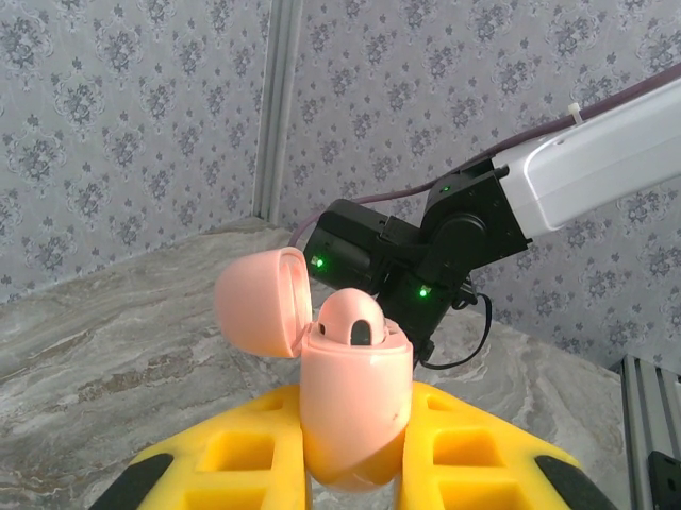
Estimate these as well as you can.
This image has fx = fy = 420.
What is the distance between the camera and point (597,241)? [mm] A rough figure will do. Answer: 636
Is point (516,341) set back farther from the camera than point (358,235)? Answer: Yes
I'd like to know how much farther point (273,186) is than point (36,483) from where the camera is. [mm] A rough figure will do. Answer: 566
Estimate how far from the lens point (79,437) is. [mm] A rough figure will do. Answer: 372
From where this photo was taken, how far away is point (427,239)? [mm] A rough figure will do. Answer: 300
